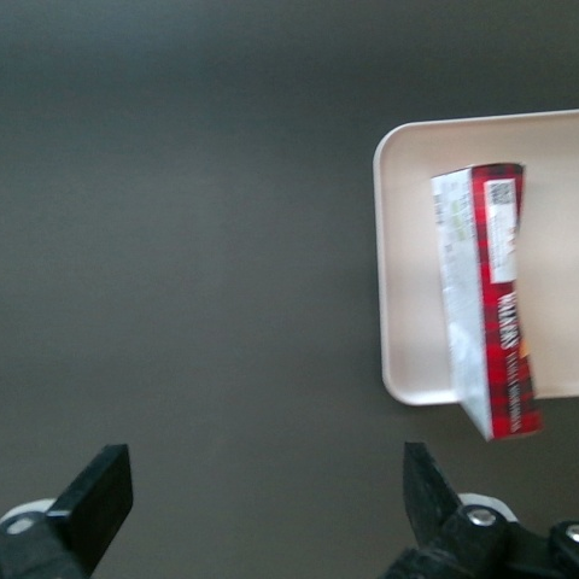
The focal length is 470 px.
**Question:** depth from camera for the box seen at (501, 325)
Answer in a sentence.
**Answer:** The box seen at (501, 325) has a depth from the camera of 34.0 centimetres.

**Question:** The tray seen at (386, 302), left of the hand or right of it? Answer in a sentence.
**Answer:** To reach the tray seen at (386, 302), the hand has to go right.

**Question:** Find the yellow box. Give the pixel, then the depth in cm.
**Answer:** The camera can't see the yellow box from here.

